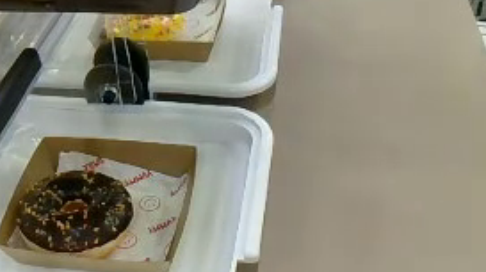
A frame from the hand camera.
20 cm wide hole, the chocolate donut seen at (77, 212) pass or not yes
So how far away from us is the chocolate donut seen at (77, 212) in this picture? 511 mm
